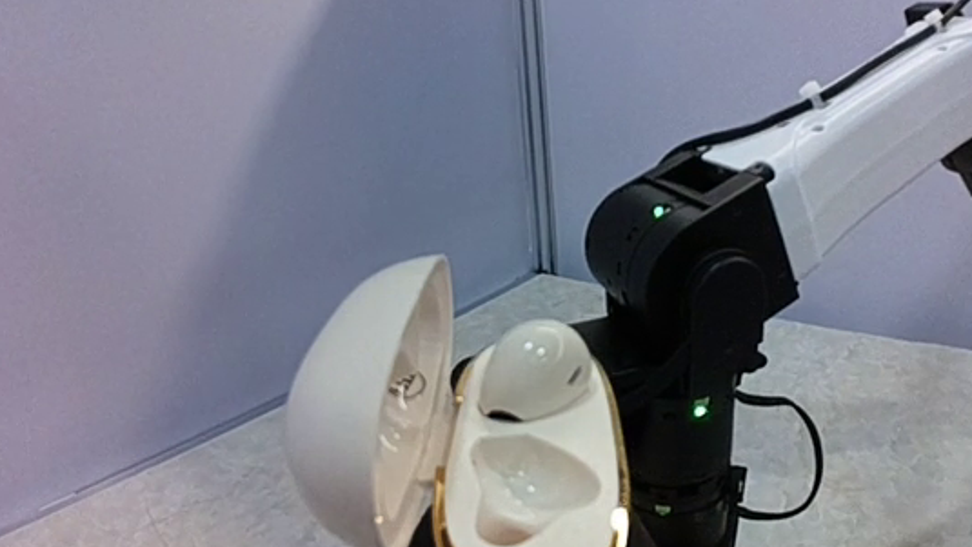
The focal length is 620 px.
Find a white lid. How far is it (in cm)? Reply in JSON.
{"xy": [369, 407], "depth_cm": 7.0}
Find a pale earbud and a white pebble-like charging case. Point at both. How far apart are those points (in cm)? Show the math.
Pale earbud: at (538, 371), depth ≈ 8.1 cm
White pebble-like charging case: at (525, 495), depth ≈ 6.8 cm
Offset in the image plane ≈ 1.2 cm
Depth offset = 8.1 - 6.8 = 1.3 cm
Distance = sqrt(offset in the image plane^2 + depth offset^2) = sqrt(1.2^2 + 1.3^2) = 1.8 cm
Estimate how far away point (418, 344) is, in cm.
8.8
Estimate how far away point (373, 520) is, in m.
0.07
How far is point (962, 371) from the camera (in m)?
0.56
